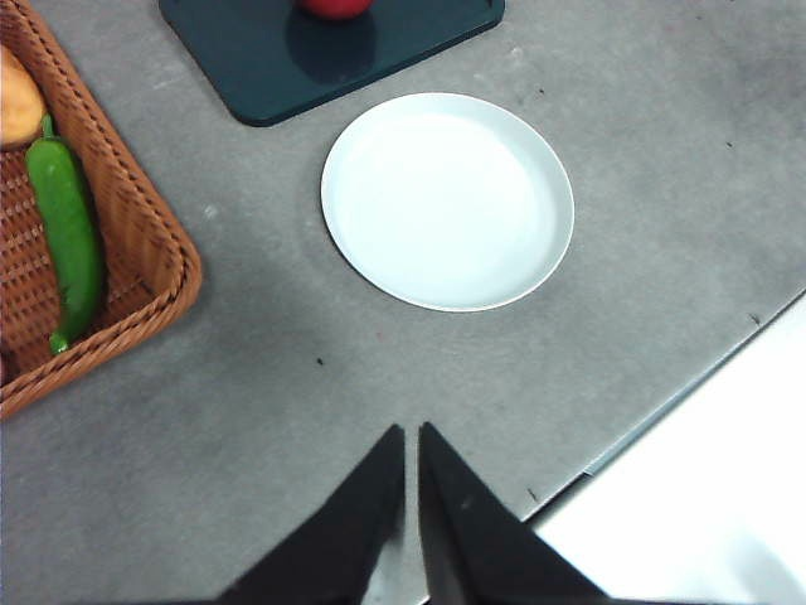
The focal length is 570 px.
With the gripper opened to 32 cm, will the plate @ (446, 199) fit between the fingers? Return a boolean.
True
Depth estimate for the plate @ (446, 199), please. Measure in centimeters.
43.2 cm.
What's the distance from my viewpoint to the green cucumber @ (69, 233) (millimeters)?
351 mm.
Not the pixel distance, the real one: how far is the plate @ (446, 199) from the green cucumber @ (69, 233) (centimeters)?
25.1 cm.
